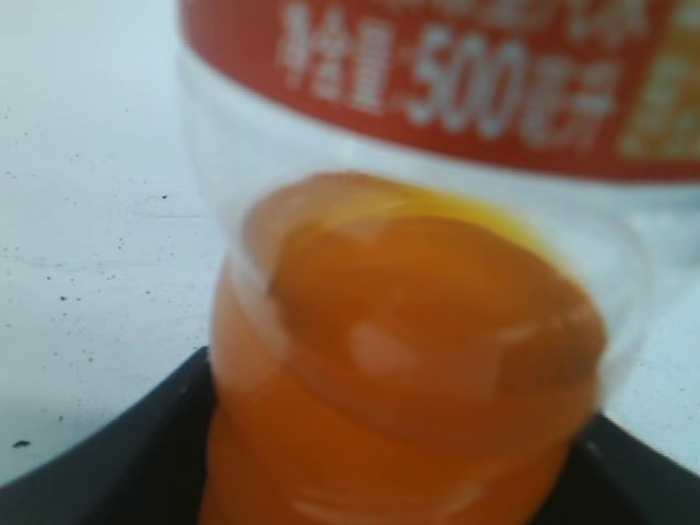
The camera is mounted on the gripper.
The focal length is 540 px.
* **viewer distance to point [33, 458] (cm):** 13
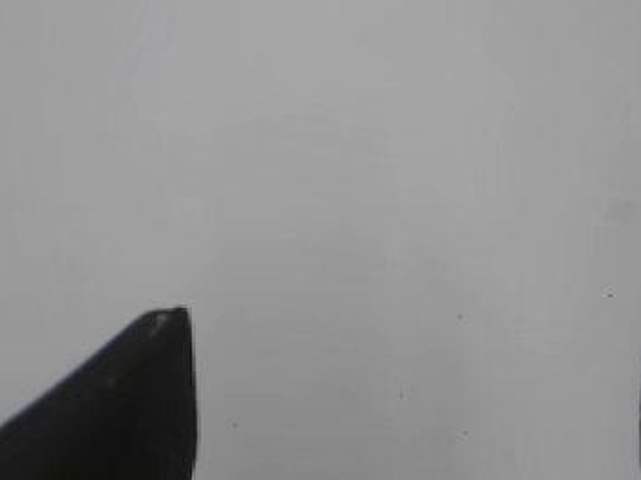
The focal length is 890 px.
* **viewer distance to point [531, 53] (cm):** 47
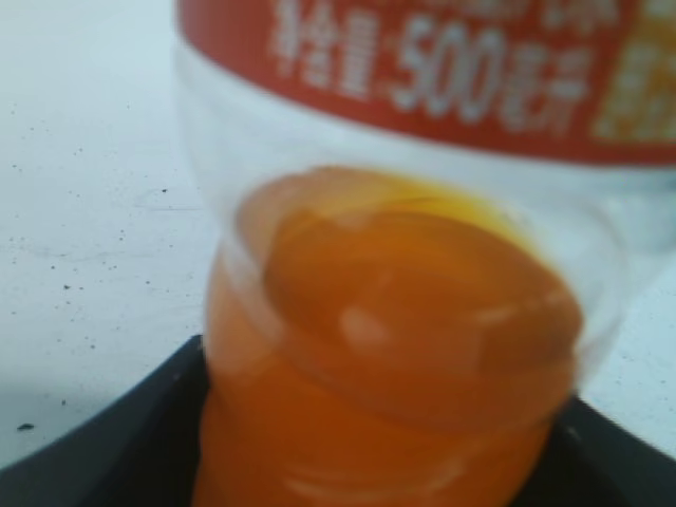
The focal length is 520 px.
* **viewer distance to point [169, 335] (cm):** 16
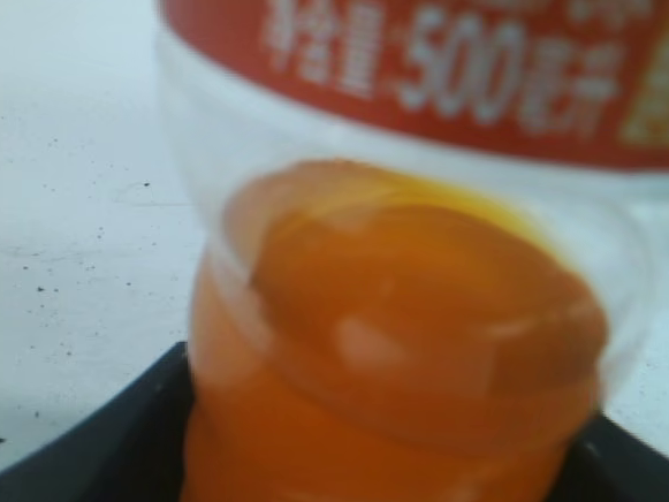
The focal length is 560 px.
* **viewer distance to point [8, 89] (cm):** 28
